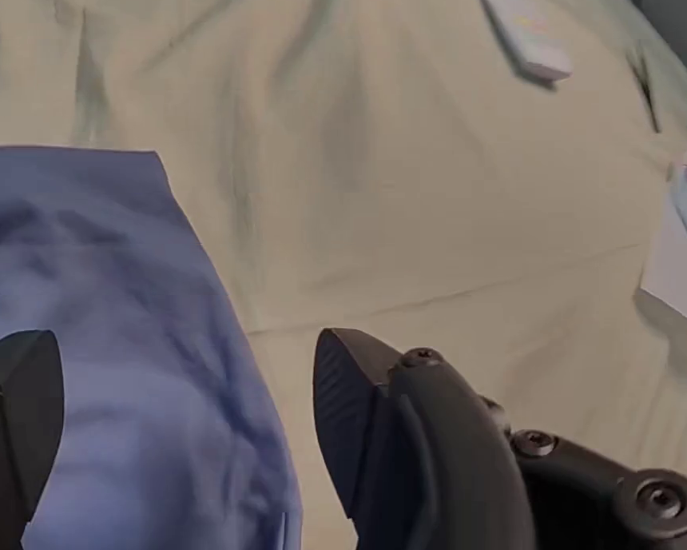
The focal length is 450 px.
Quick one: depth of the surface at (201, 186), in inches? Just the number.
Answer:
7.3
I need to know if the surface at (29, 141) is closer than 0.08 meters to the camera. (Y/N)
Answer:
N.
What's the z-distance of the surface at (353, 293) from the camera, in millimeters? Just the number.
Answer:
193
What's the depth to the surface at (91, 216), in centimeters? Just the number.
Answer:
15.2
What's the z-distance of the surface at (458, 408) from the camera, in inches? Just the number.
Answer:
3.3
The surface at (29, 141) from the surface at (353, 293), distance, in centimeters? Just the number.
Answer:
16.0
